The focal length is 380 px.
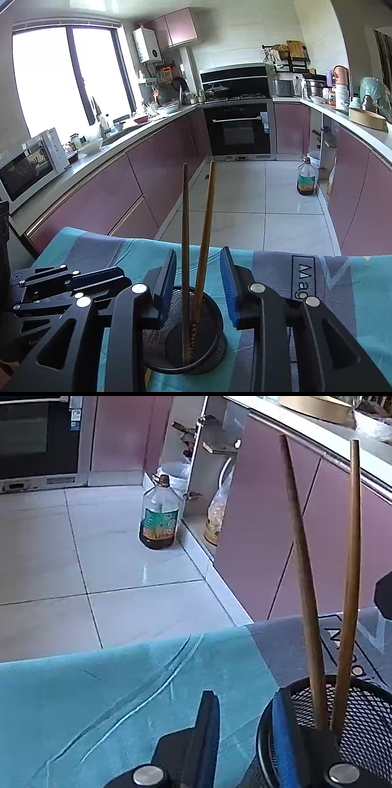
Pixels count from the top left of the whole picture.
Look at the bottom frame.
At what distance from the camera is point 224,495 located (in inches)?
59.87

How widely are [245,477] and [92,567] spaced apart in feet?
2.437

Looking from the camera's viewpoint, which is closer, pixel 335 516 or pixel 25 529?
pixel 335 516

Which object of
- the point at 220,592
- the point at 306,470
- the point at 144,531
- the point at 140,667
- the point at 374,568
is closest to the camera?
the point at 140,667

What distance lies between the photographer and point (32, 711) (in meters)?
0.229

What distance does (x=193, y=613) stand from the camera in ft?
4.745

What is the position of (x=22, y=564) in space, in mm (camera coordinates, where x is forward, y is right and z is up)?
(1516, -745, 121)

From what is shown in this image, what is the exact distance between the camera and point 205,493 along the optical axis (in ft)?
5.555

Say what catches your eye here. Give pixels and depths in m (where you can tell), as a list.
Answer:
- black mesh cup (372, 763)
- blue-grey cloth (54, 700): 0.240 m

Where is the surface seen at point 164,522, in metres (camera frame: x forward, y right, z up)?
(1.685, -0.141, 0.306)

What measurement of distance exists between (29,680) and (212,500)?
60.52 inches

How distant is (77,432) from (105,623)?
1211mm

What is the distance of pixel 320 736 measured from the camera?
90 millimetres

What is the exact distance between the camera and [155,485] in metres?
1.646

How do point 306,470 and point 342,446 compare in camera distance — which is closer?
point 342,446

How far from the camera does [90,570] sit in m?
1.552

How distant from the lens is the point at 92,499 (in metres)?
2.062

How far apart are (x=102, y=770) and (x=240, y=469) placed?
1.166 metres
